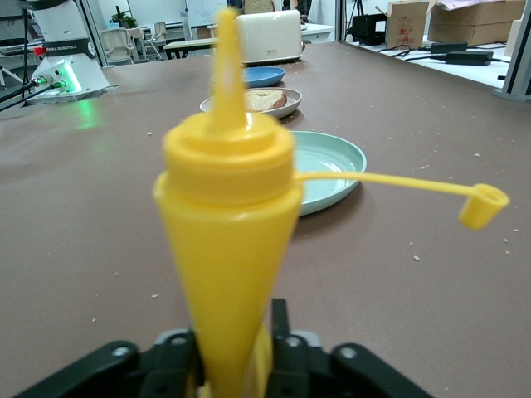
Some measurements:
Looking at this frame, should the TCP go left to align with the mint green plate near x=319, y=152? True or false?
False.
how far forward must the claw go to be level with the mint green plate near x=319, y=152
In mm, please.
257 mm or so.
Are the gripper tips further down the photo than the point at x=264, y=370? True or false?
False.
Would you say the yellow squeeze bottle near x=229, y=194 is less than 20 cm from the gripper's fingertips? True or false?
True.
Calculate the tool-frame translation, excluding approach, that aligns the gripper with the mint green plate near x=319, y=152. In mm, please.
Move 80 mm right and 91 mm up.
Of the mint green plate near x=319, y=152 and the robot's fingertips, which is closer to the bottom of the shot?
The robot's fingertips are closer to the bottom edge than the mint green plate near x=319, y=152.
